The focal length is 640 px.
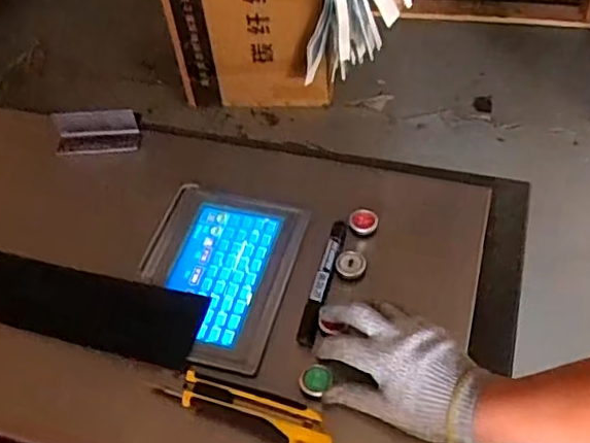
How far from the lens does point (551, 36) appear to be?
1.99m

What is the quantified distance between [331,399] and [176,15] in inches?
48.83

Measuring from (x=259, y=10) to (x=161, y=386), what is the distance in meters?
1.18

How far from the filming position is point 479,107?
5.711 ft

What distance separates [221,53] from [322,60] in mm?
257

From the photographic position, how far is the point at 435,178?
0.68 meters

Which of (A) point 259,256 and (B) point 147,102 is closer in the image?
(A) point 259,256

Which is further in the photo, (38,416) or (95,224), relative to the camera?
(95,224)

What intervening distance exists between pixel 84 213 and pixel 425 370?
502 mm

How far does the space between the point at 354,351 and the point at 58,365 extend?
26.4 centimetres

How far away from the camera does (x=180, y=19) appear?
154.5 centimetres

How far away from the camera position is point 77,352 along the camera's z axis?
0.57 metres

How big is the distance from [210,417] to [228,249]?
0.565ft

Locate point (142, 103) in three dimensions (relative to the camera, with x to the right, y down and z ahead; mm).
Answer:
(-439, -340, 1851)

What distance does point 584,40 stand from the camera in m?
1.98

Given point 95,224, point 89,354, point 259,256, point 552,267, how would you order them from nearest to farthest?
point 89,354, point 259,256, point 95,224, point 552,267

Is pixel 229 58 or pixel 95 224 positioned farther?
pixel 229 58

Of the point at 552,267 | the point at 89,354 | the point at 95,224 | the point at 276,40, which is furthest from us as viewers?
the point at 276,40

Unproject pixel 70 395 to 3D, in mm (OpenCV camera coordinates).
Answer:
(-193, 149, 551)

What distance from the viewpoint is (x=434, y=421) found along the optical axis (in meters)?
0.49

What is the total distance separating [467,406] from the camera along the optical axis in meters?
0.48

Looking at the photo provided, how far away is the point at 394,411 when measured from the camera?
502 millimetres

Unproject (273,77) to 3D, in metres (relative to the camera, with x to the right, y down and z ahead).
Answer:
(-0.056, -0.374, 1.670)
